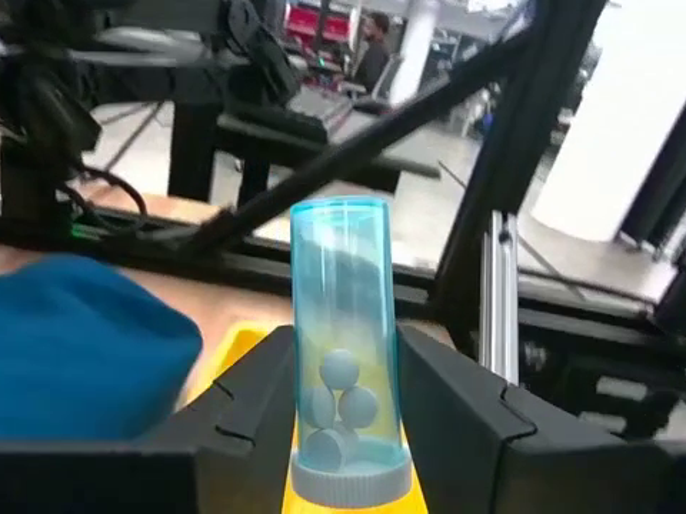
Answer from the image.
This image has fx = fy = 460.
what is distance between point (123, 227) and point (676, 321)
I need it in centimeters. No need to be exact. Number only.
51

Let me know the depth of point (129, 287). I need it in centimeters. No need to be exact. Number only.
23

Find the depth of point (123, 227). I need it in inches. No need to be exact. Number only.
15

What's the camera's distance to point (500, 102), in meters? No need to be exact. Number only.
0.34

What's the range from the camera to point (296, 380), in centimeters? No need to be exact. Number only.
10

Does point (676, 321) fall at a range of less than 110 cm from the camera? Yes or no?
Yes.

